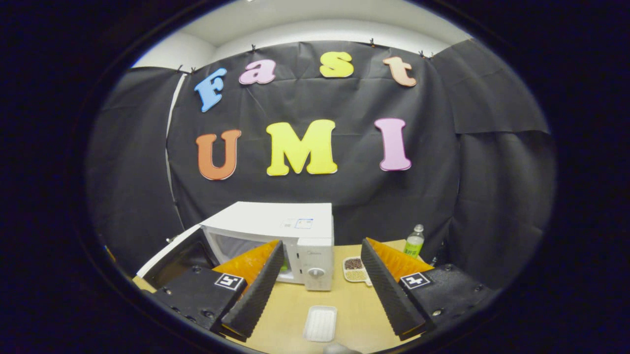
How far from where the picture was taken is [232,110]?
0.694 metres

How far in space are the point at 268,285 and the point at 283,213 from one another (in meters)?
0.453

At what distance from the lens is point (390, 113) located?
670mm

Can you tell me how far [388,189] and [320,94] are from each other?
63.6cm

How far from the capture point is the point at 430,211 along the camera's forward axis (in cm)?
70.3

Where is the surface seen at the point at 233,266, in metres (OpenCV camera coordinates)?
(-0.060, 0.069, 0.086)

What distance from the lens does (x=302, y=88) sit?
690 mm

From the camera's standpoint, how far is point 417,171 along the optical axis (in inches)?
27.01

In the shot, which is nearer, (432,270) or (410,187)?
(432,270)

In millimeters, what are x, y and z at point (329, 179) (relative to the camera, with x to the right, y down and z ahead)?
(60, -8, 734)

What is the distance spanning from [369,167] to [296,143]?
37.3cm

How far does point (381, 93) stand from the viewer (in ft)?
2.141

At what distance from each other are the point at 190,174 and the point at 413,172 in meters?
1.269

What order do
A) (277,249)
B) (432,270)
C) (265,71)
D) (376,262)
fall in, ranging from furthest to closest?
1. (265,71)
2. (277,249)
3. (376,262)
4. (432,270)

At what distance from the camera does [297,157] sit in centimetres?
73.5

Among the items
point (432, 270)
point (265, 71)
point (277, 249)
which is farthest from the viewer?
point (265, 71)

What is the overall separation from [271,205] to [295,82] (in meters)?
0.718

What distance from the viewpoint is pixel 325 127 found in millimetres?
719

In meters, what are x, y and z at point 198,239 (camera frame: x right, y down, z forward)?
(-0.325, 0.182, 0.317)

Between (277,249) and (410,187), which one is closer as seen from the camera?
(277,249)

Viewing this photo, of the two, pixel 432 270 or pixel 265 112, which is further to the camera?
pixel 265 112

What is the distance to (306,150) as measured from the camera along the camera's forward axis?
73.3cm

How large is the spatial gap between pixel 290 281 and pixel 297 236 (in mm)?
221
